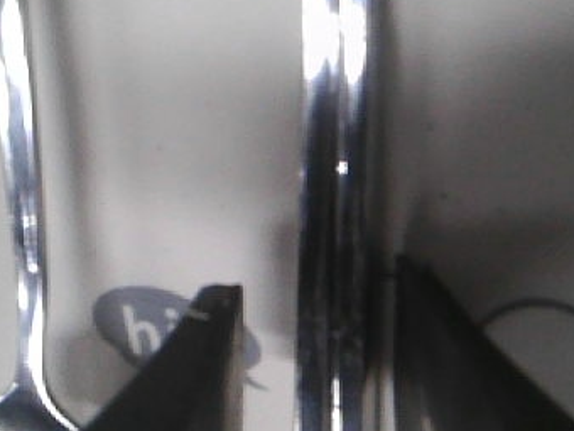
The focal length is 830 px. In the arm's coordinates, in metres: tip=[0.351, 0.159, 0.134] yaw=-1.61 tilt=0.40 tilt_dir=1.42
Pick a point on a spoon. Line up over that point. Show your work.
Spoon: at (21, 428)
Spot straight below the gripper: (355, 307)
Gap right in the image ≈ -0.057 m
Gap up in the image ≈ -0.028 m
Image right, in the arm's axes = (cos(yaw), sin(yaw)) = (cos(-1.61), sin(-1.61)) = (-0.039, -0.999)
Image up, in the arm's axes = (-sin(yaw), cos(yaw)) = (0.999, -0.039)
Move = gap right × image right + gap up × image up = -0.057 × (-0.039, -0.999) + (-0.028) × (0.999, -0.039) = (-0.026, 0.058) m
Target = tip + move = (0.351, 0.159) + (-0.026, 0.058) = (0.325, 0.217) m
Length of the move = √((-0.026)² + 0.058²) = 0.064 m
Already lined up (within 0.02 m)? 0.064 ≥ 0.02, so no
